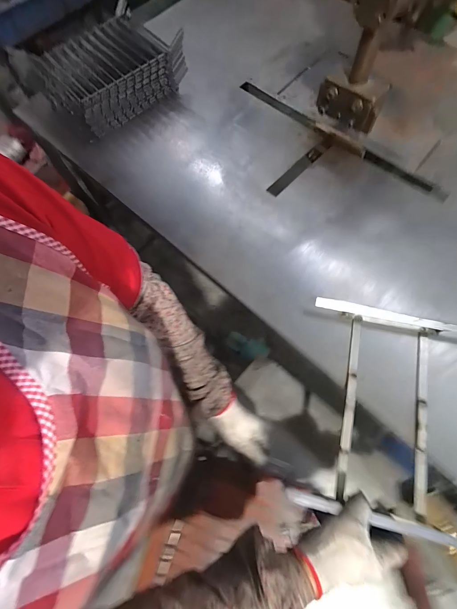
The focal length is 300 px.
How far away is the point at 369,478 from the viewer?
1.683 ft

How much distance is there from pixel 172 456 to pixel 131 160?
57.0 cm

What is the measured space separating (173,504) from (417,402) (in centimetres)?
41.6

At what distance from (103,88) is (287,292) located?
1.780ft

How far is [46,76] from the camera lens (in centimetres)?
62.0

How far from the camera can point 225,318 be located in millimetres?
1368

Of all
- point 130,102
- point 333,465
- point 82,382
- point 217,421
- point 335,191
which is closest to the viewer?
point 82,382

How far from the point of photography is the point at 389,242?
0.531 m

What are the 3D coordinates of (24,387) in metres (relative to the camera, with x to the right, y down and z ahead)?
(-0.129, 0.052, 0.192)

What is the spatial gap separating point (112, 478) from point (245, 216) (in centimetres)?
47.3

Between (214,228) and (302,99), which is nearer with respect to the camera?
(214,228)

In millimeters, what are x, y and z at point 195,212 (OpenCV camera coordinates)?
(-63, -176, 583)

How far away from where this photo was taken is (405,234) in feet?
1.746

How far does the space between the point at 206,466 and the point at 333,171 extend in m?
0.596

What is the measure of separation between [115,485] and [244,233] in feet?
1.459

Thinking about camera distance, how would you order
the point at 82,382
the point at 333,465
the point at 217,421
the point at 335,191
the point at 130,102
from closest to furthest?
the point at 82,382
the point at 217,421
the point at 333,465
the point at 335,191
the point at 130,102

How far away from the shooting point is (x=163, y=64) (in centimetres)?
65.3

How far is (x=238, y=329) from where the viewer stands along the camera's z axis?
4.325 feet

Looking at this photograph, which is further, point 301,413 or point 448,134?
point 448,134

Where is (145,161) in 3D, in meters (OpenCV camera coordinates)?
(-0.172, -0.296, 0.630)

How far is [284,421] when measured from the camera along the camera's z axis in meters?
0.561

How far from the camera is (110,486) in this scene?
222mm

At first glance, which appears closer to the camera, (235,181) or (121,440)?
(121,440)
